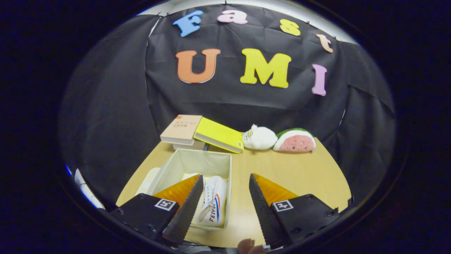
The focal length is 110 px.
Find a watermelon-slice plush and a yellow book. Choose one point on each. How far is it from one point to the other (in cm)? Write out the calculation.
Watermelon-slice plush: pixel (296, 141), depth ≈ 53.6 cm
Yellow book: pixel (213, 133), depth ≈ 56.0 cm
Gap in the image plane ≈ 44.8 cm
Depth gap = 56.0 - 53.6 = 2.4 cm
Straight-line distance = √(gap in the image plane² + depth gap²) = √(44.8² + 2.4²) = 44.9 cm
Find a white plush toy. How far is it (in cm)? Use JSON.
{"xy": [259, 137], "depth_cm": 56.6}
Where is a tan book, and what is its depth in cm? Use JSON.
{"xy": [177, 134], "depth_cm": 49.4}
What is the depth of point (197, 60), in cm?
57.1
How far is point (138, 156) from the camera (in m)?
0.65
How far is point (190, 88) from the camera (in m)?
0.67
